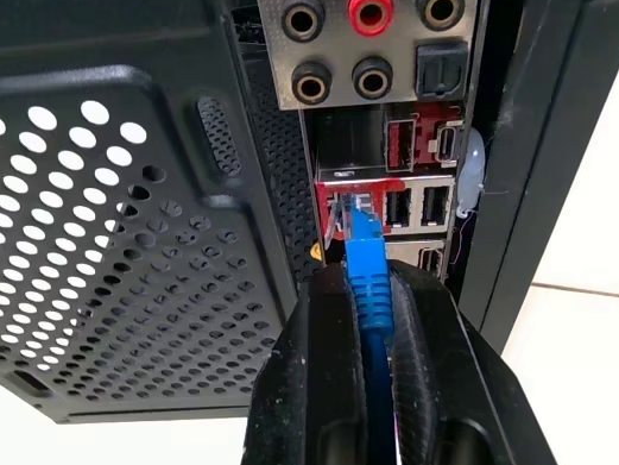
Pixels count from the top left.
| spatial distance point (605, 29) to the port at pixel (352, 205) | 6.2 cm |
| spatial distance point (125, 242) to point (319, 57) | 7.2 cm |
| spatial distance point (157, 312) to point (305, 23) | 10.2 cm |
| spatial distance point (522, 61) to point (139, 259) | 10.7 cm |
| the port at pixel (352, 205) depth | 11.7 cm |
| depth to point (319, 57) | 9.4 cm |
